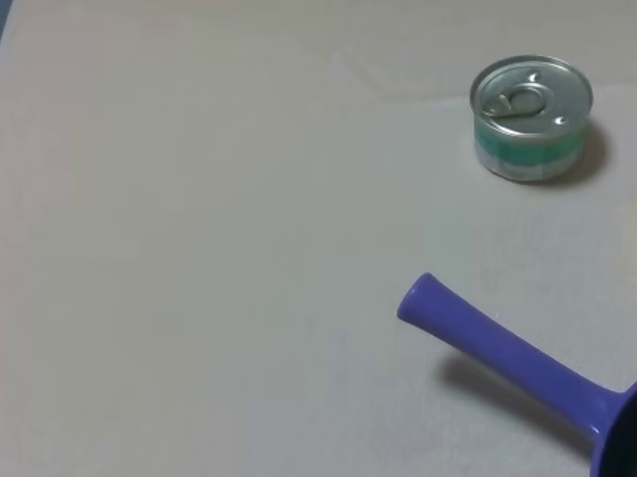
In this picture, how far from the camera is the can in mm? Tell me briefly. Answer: Close to 474 mm.
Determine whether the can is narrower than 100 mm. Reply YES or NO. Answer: YES
